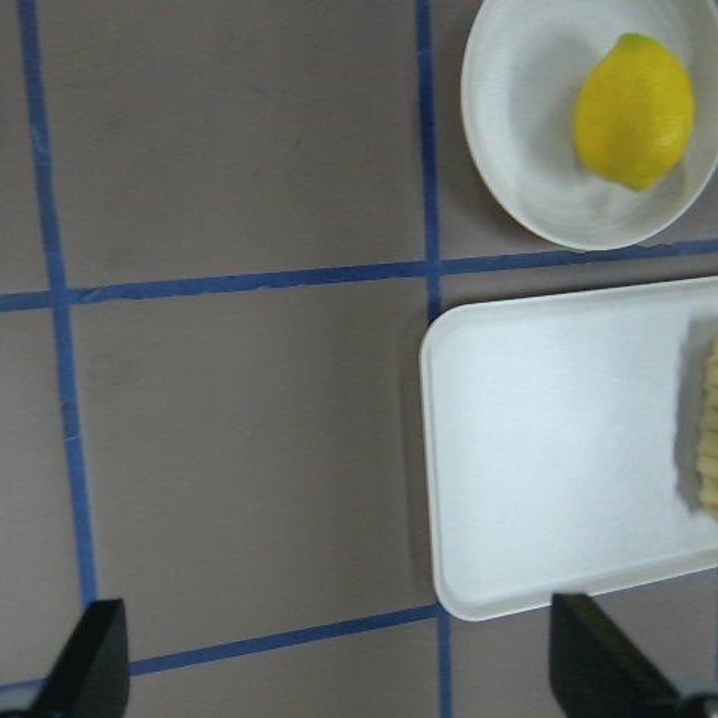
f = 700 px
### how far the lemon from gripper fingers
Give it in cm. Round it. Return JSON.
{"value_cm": 37}

